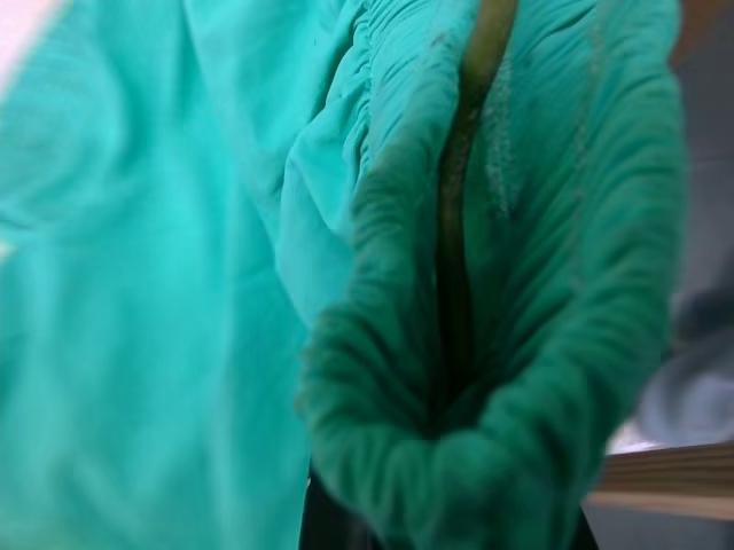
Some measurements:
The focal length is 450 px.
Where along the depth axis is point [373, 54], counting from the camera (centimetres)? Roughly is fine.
About 12cm

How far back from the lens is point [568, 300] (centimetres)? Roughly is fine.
About 7cm

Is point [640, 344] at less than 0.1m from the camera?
Yes

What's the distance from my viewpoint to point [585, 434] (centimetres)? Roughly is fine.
About 6cm

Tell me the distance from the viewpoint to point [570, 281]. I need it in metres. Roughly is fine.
About 0.07m

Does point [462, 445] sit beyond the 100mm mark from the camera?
No

